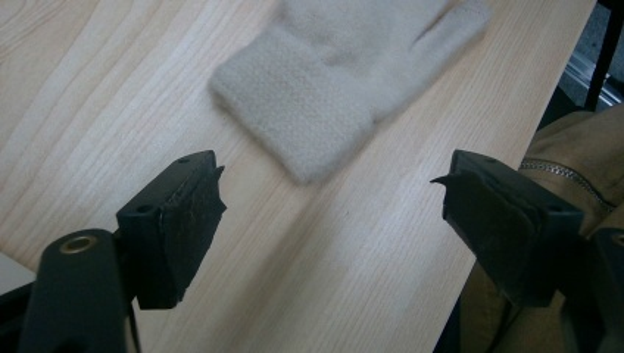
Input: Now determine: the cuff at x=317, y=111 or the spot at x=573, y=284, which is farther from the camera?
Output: the cuff at x=317, y=111
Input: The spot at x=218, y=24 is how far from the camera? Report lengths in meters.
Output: approx. 0.180m
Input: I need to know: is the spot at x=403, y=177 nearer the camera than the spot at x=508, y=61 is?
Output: yes
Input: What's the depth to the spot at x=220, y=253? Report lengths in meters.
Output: approx. 0.154m
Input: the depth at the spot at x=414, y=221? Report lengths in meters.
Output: approx. 0.172m
